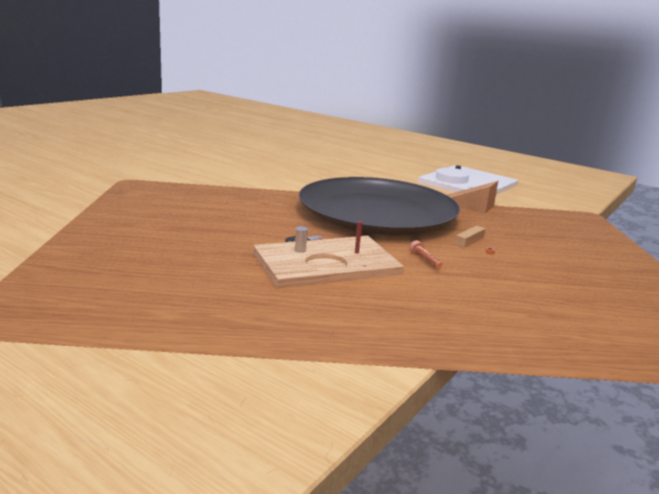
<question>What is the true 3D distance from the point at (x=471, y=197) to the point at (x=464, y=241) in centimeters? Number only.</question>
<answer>15.4</answer>
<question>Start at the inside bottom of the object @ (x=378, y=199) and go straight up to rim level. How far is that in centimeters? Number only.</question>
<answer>1.8</answer>
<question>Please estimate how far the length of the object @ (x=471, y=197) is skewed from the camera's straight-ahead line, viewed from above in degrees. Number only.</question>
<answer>62</answer>
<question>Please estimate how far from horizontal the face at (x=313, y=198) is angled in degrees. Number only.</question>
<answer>28</answer>
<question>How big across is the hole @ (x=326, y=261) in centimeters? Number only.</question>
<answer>4.3</answer>
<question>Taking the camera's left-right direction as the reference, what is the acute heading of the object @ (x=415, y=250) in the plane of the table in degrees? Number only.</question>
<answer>68</answer>
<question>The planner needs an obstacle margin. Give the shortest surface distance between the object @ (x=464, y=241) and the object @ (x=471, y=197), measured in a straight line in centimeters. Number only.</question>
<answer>9.8</answer>
